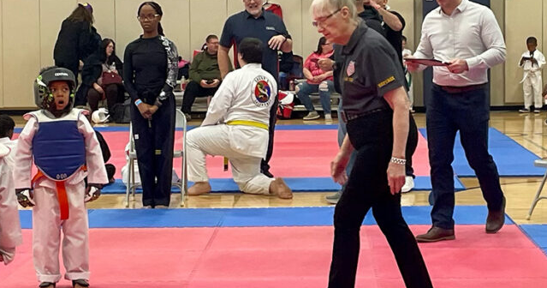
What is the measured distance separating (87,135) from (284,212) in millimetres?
3047

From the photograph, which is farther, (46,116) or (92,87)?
(92,87)

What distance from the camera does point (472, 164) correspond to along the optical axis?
24.0 ft

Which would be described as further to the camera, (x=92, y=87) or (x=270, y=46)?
(x=92, y=87)

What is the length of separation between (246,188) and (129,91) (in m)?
1.68

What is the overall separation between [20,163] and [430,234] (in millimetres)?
3014

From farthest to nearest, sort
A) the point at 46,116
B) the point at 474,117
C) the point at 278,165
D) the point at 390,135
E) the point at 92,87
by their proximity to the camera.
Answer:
the point at 92,87, the point at 278,165, the point at 474,117, the point at 46,116, the point at 390,135

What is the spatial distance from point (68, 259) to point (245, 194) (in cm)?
397

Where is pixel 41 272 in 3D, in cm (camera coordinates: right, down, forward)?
(-142, 78, 595)

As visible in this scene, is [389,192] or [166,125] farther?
[166,125]

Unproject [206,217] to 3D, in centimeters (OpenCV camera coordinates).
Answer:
(-58, 63, 846)

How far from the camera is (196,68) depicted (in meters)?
16.7

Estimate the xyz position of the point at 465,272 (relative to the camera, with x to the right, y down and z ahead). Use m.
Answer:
(1.21, 0.81, 6.32)

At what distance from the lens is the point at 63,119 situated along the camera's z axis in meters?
5.97

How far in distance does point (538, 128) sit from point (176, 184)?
749 centimetres

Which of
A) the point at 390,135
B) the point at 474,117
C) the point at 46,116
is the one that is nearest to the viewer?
the point at 390,135

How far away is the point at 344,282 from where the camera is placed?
5086 millimetres

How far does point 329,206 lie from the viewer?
9.01 metres

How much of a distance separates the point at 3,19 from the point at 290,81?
18.4 ft

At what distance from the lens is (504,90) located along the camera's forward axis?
1873cm

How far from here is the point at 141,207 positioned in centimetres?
914

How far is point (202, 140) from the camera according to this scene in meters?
9.56

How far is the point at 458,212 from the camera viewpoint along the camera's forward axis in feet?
27.9
